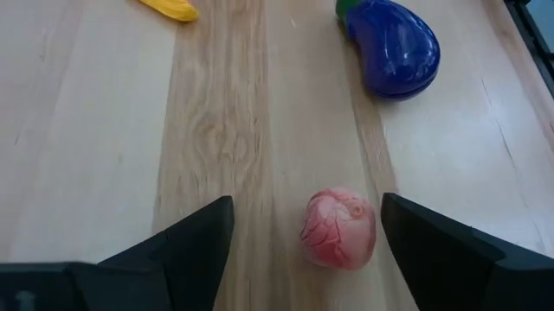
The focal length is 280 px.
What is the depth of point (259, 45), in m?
0.149
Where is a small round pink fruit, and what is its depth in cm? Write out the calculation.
Position in the image: (339, 228)
Edge pixels: (330, 268), (349, 191)
Size in the image = √((349 - 330)² + (268 - 191)²) = 79 px
Physical size ≈ 2.9 cm
Depth = focal length · physical size / size in the image = 280 · 2.9 / 79 = 10.3 cm
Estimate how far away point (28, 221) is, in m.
0.097
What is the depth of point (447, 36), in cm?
18.4
